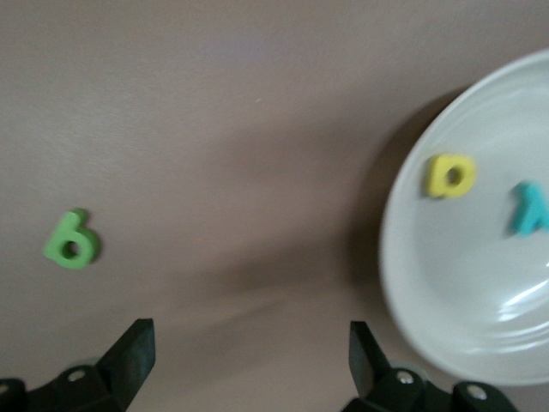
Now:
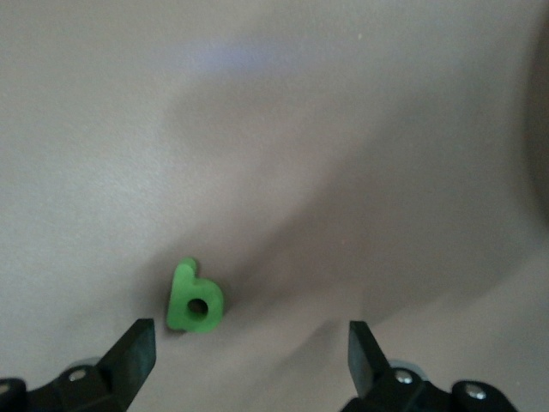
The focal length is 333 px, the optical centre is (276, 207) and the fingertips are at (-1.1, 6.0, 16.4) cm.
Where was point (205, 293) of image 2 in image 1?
[83, 240]
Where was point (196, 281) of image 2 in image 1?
[78, 229]
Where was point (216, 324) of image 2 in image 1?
[81, 265]
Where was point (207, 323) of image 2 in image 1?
[75, 262]
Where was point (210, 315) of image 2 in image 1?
[80, 257]
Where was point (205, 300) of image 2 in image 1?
[80, 245]
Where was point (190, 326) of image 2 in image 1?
[60, 260]
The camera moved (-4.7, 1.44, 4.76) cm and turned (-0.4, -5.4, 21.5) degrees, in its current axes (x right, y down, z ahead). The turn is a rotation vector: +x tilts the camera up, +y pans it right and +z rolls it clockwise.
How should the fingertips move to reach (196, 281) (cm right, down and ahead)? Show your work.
Match in image 1: (78, 229)
Lens distortion: small
With the camera's turn undone = (78, 229) rotated by (0.4, 5.4, -21.5) degrees = (138, 288)
Disparity in x = 138 - 196 = -58 px
Pixels from centre = 138 - 276 = -138 px
Depth = (focal length × move right - pixels from centre × move ahead) / disparity = (333 × (-4.7) - (-138) × 4.76) / (-58) = (-1565.1 - (-656.88)) / (-58) = -908.22 / (-58) = 15.7 cm
Right of the camera = (x - centre x) × depth / focal length = (196 - 276) × 15.7 / 333 = -3.8 cm
Down from the camera = (y - centre y) × depth / focal length = (281 - 207) × 15.7 / 333 = 3.5 cm
Offset = (right, down, depth) - fingertips = (-3.8, 3.5, 15.7) - (-1.1, 6.0, 16.4) = (-2.7, -2.5, -0.7) cm
Between the fingers? no
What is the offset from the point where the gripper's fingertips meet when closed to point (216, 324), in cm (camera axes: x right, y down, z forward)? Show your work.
Match in image 1: (81, 265)
Lens distortion: small
With the camera's turn undone = (81, 265) rotated by (0.4, 5.4, -21.5) degrees = (153, 319)
Disparity in x = 153 - 216 = -63 px
Pixels from centre = 153 - 276 = -123 px
Depth = (focal length × move right - pixels from centre × move ahead) / disparity = (333 × (-4.7) - (-123) × 4.76) / (-63) = (-1565.1 - (-585.48)) / (-63) = -979.62 / (-63) = 15.5 cm
Right of the camera = (x - centre x) × depth / focal length = (216 - 276) × 15.5 / 333 = -2.8 cm
Down from the camera = (y - centre y) × depth / focal length = (324 - 207) × 15.5 / 333 = 5.4 cm
Offset = (right, down, depth) - fingertips = (-2.8, 5.4, 15.5) - (-1.1, 6.0, 16.4) = (-1.7, -0.6, -0.9) cm
Between the fingers? yes
